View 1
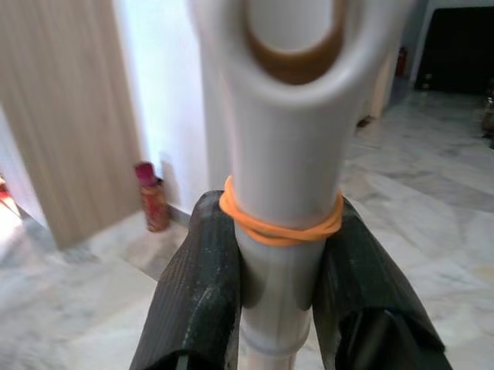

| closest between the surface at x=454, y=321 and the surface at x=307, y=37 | The surface at x=307, y=37 |
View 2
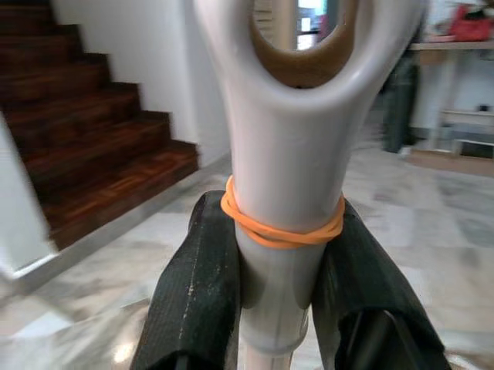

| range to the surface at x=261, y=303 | 7.8 cm |
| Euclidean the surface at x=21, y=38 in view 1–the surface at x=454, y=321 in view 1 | 158.7 cm |
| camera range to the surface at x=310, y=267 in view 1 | 6.6 cm |
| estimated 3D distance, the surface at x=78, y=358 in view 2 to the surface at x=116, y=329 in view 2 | 11.9 cm |
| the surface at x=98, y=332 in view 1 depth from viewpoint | 95.2 cm |
